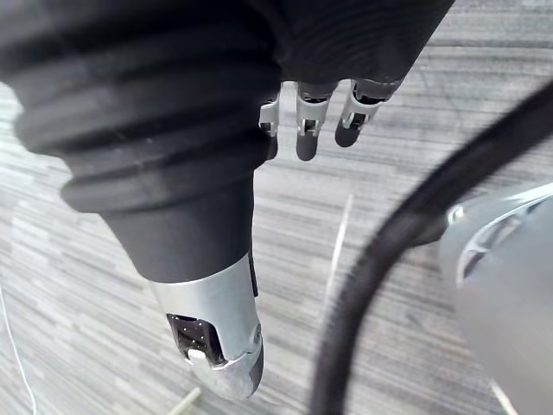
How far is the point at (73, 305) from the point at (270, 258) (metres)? 0.972
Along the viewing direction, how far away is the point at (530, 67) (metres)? 0.469
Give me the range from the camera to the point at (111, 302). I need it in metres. 1.009
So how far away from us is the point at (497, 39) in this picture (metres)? 0.489
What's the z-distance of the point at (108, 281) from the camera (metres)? 1.013
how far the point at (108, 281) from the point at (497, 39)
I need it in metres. 1.314
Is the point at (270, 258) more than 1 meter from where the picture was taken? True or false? False
